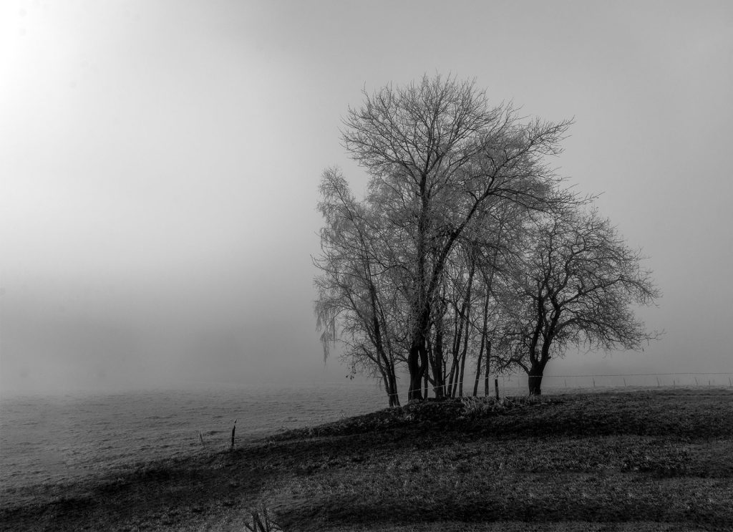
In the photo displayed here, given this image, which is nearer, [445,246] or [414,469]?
[414,469]

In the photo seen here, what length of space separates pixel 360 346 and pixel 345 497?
11718 mm

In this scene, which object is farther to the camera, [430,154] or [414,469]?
[430,154]

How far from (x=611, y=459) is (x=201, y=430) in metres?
23.3

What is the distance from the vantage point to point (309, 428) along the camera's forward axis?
20.4m

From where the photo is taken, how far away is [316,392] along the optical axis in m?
61.2

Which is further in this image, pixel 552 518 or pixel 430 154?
pixel 430 154

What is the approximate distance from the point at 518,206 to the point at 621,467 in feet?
35.9

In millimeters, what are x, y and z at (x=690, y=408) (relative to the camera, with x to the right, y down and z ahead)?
(12017, 5285, 17750)

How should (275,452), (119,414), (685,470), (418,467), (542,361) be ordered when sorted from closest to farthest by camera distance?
(685,470), (418,467), (275,452), (542,361), (119,414)

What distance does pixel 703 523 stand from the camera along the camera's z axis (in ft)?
28.5

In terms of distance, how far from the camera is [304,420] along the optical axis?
30672 mm

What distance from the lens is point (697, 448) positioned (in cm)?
1311

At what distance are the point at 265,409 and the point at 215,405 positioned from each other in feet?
26.1

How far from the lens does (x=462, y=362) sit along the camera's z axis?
2438 cm

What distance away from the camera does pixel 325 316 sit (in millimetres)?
23062

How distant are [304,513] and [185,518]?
3432 millimetres

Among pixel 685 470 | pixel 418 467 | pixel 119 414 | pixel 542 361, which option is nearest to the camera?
pixel 685 470

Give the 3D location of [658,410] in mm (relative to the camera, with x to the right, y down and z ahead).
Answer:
(10584, 5246, 17359)

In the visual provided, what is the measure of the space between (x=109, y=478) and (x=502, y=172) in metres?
18.1

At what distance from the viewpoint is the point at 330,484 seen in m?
13.3

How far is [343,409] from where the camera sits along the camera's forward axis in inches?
1446

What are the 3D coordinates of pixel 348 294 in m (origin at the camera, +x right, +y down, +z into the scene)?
(-0.86, 1.36, 22.66)
